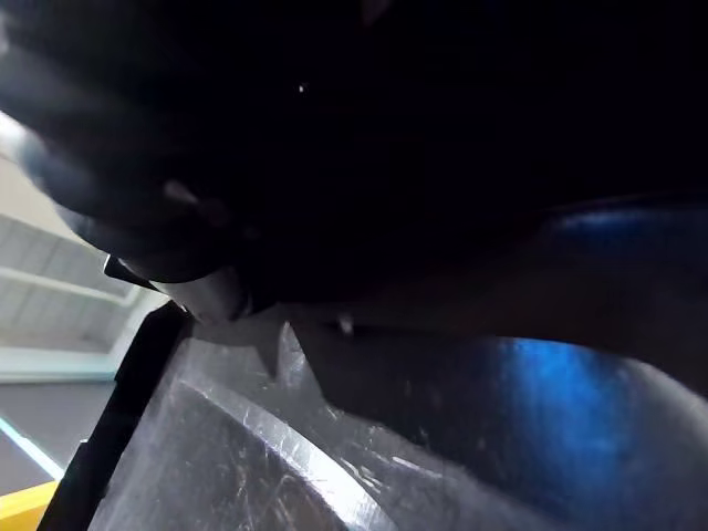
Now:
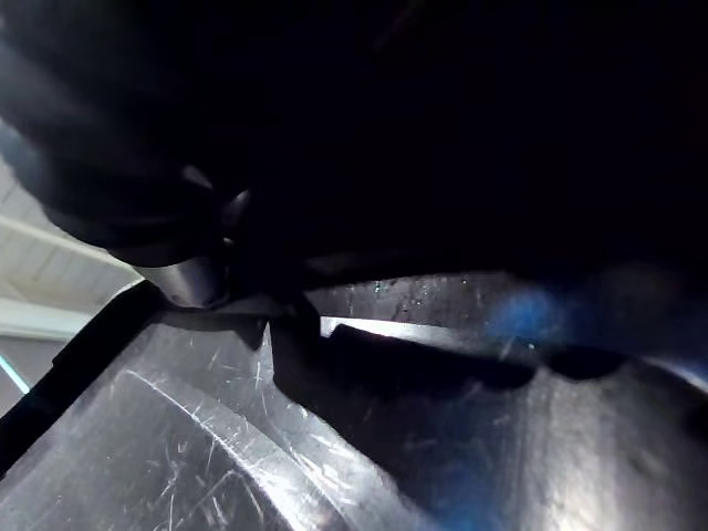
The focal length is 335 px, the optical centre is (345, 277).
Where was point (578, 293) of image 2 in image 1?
moved
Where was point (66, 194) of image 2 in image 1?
on the gripper
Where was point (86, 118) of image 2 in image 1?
on the gripper
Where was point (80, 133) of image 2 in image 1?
on the gripper
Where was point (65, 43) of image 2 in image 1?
on the gripper
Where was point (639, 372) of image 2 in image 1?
on the gripper
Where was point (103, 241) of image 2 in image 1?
on the gripper
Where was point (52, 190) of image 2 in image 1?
on the gripper
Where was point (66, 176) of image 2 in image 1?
on the gripper
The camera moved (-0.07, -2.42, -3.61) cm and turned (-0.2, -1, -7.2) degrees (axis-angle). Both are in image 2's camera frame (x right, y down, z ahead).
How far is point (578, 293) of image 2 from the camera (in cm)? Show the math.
Same point in image 1: it moved, so can't triangulate
Depth ≈ 6.2 cm
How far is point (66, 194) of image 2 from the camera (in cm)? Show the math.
Same point in image 1: it moves with the camera, so can't triangulate
Depth ≈ 5.2 cm
